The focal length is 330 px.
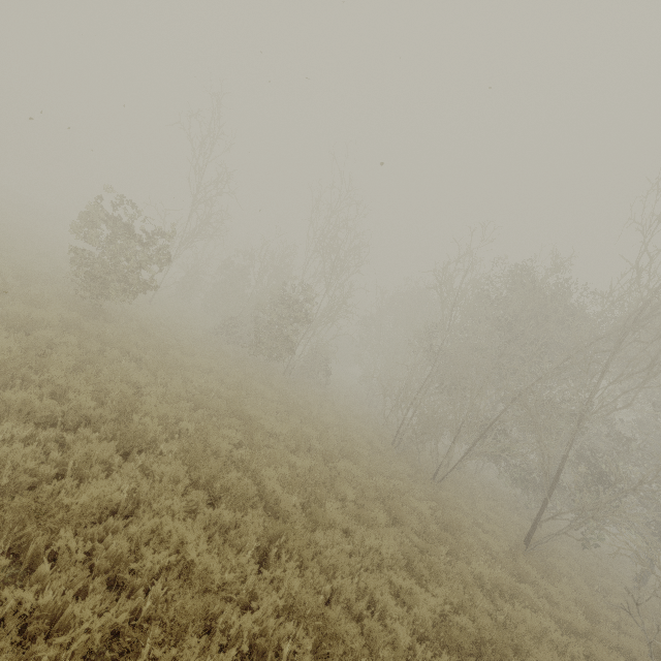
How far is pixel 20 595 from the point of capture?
3086 mm

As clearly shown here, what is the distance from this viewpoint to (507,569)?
953 cm

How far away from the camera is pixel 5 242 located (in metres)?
15.9

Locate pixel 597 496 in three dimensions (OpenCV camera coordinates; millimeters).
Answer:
(11240, 6979, 13914)

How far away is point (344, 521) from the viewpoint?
7.12 meters

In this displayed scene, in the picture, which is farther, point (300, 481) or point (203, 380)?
point (203, 380)

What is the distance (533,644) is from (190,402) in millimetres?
9332

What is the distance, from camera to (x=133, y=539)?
13.8ft

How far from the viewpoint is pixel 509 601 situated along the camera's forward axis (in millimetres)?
7785

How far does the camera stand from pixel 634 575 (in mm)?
16328

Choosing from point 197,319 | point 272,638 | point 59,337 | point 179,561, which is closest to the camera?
point 272,638

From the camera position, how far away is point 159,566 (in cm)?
405

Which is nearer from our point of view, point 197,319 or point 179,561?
point 179,561

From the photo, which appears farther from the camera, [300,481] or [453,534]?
[453,534]

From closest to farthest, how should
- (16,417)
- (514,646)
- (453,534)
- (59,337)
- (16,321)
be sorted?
(16,417) < (514,646) < (16,321) < (59,337) < (453,534)

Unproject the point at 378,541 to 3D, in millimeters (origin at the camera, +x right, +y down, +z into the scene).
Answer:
(982, 4319, 6758)

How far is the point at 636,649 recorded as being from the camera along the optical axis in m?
8.38

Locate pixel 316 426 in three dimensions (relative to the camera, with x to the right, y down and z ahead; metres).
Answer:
(-0.55, 3.78, 13.07)
